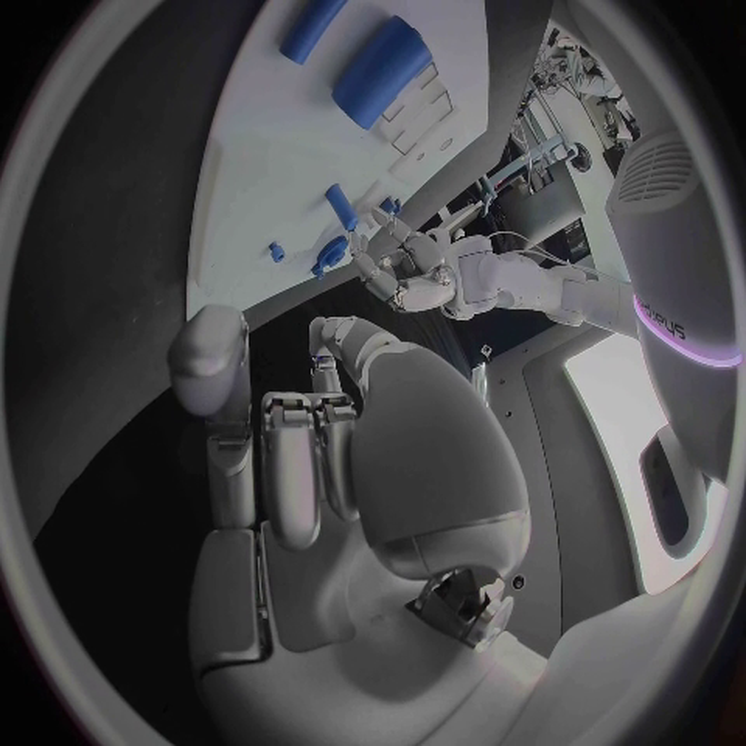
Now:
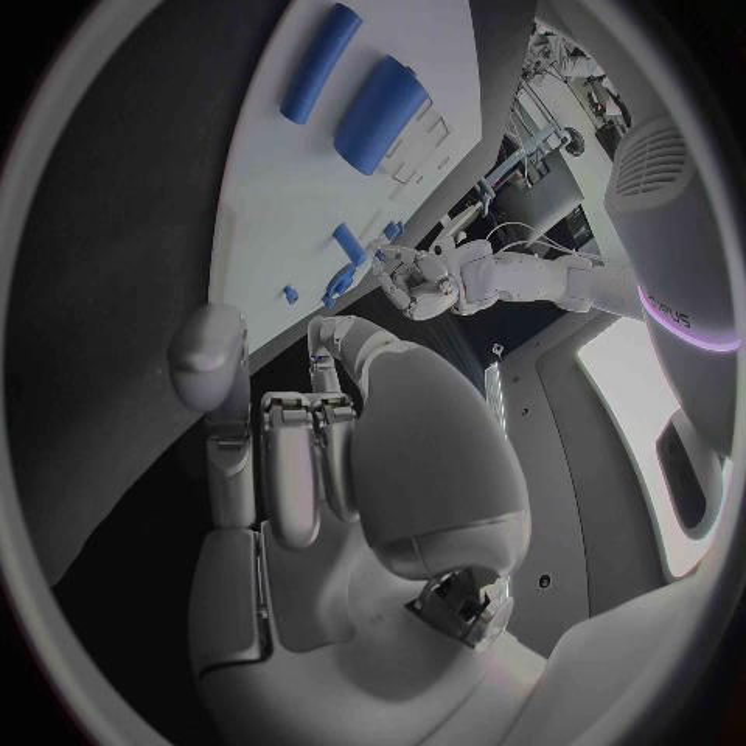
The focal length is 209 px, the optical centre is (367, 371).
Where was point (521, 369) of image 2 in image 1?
[508, 372]
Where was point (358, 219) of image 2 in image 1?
[353, 186]
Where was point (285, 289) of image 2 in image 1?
[271, 246]
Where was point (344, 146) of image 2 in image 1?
[342, 95]
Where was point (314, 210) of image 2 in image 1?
[307, 163]
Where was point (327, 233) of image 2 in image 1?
[319, 192]
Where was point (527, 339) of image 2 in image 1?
[516, 344]
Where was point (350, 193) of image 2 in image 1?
[346, 153]
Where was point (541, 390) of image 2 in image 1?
[526, 396]
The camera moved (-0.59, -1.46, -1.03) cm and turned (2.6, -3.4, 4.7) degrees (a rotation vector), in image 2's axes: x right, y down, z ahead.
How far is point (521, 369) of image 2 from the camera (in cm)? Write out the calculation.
In image 1: (508, 372)
Lens distortion: too large to triangulate
Depth: about 239.6 cm
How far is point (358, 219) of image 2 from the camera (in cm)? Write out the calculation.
In image 1: (353, 186)
Lens distortion: too large to triangulate
Depth: about 21.2 cm
